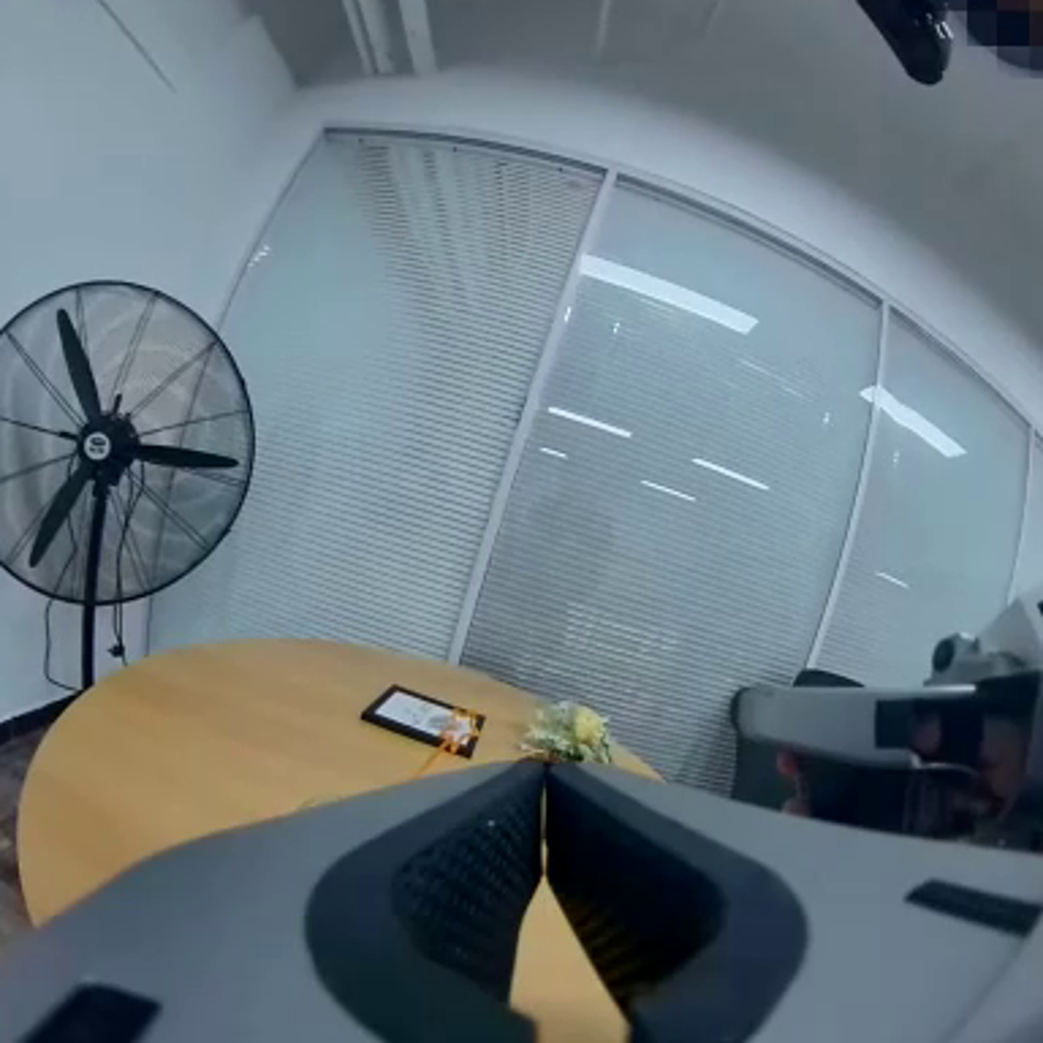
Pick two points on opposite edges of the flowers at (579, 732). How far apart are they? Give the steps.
Real size ≈ 15.5 cm
Opposite edges: (528, 730), (609, 734)
Size in the image = √((609 - 528)² + (734 - 730)²) = 81 px
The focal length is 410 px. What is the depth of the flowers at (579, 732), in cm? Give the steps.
Depth = focal length × real size / size in the image = 410 × 15.5 / 81 = 78.5 cm
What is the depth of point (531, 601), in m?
1.15
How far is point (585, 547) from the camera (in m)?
1.15
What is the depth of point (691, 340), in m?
1.11
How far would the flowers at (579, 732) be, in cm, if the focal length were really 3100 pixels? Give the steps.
Depth = focal length × real size / size in the image = 3100 × 15.5 / 81 = 593.2 cm
